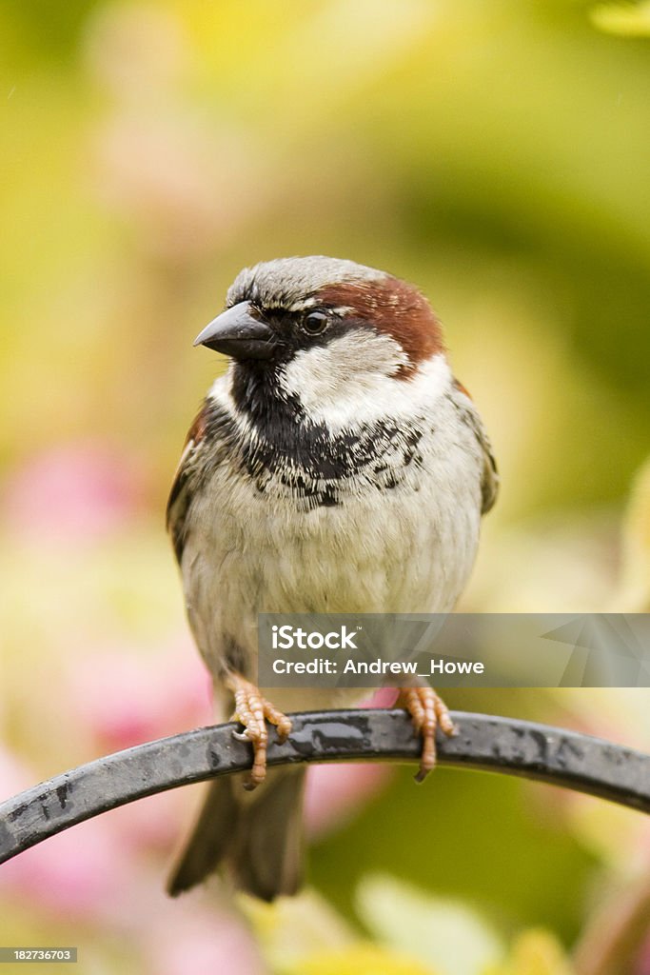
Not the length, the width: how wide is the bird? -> 6.0 cm
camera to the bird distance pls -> 35.5 cm
